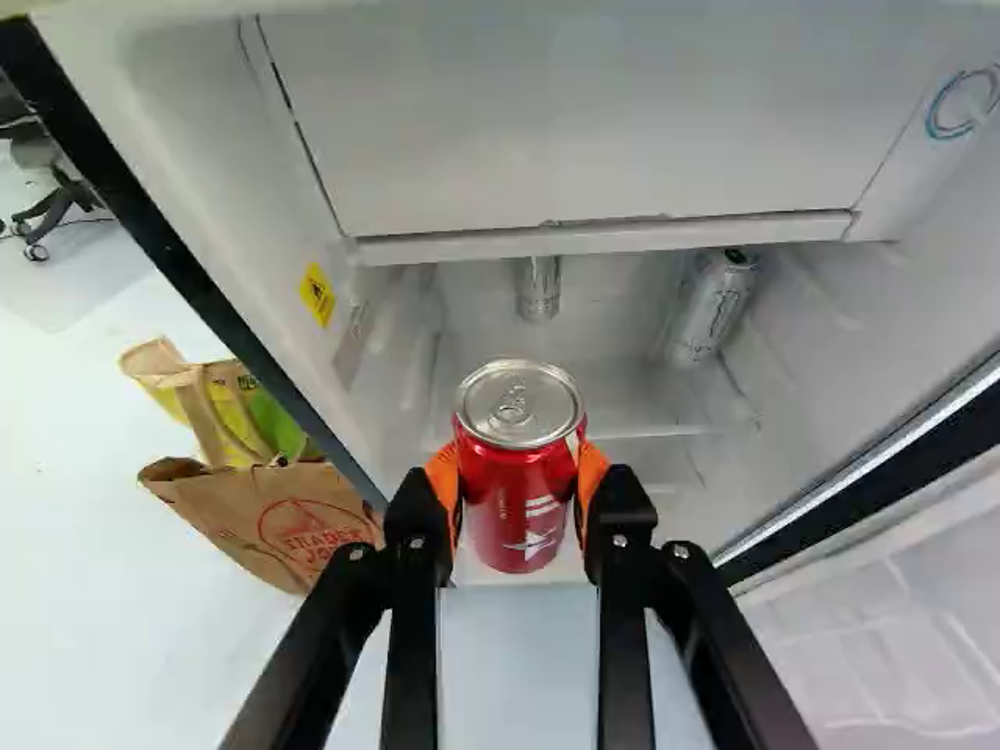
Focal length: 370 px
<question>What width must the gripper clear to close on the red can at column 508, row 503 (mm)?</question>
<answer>49mm.</answer>
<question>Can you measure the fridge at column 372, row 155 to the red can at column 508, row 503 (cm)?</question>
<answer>19.4cm.</answer>
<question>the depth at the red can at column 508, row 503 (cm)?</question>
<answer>16.1cm.</answer>
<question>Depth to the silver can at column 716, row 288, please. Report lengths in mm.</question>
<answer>392mm.</answer>
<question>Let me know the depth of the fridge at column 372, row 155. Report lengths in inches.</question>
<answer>7.9in.</answer>
